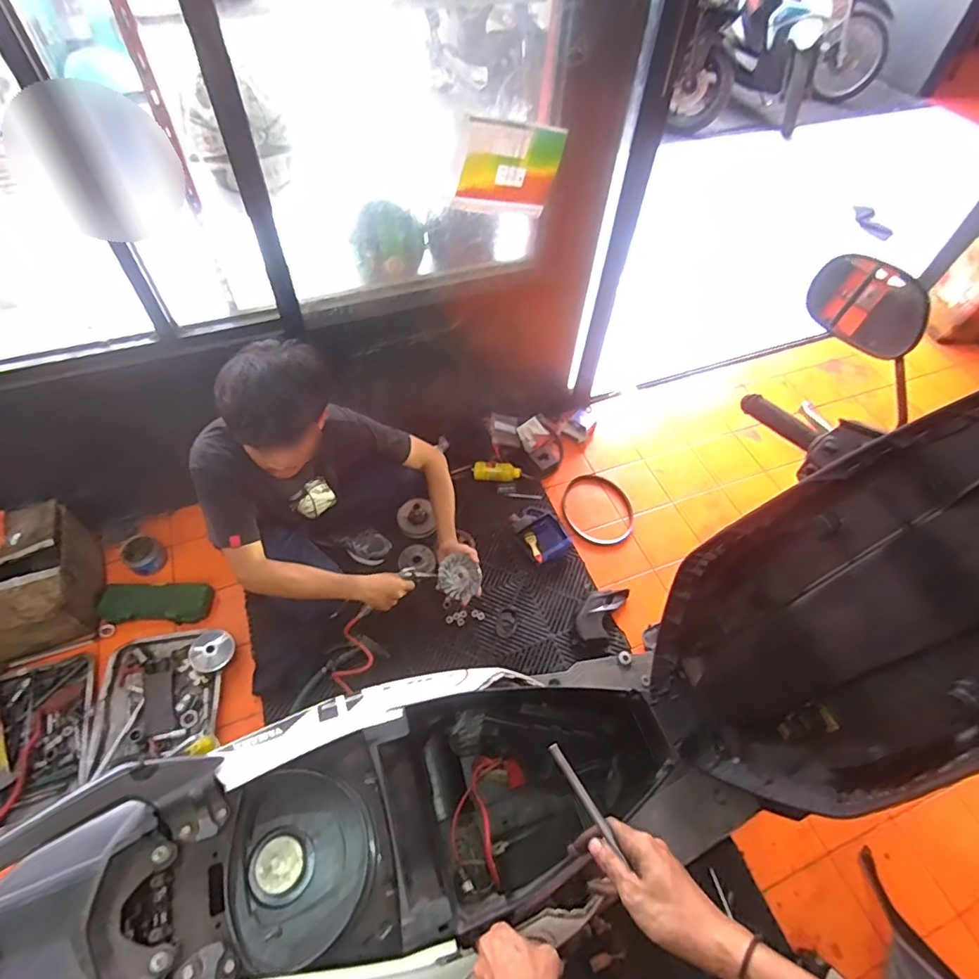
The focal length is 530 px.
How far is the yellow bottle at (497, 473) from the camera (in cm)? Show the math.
Edges: (472, 471), (521, 473)
Real span ≈ 17.0 cm
Apparent span = √((521 - 472)² + (473 - 471)²) = 49 px
Distance = focal length × real span / apparent span = 530 × 17.0 / 49 = 183.9 cm
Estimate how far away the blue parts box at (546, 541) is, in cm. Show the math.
Edges: (525, 513), (554, 561)
Real span ≈ 17.6 cm
Apparent span = √((554 - 525)² + (561 - 513)²) = 56 px
Distance = focal length × real span / apparent span = 530 × 17.6 / 56 = 166.6 cm
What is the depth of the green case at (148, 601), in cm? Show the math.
Edges: (97, 605), (213, 603)
Real span ≈ 33.1 cm
Apparent span = √((213 - 97)² + (605 - 603)²) = 116 px
Distance = focal length × real span / apparent span = 530 × 33.1 / 116 = 151.2 cm
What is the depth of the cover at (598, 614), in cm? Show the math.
Edges: (609, 590), (585, 642)
Real span ≈ 16.6 cm
Apparent span = √((609 - 585)² + (642 - 590)²) = 57 px
Distance = focal length × real span / apparent span = 530 × 16.6 / 57 = 154.4 cm
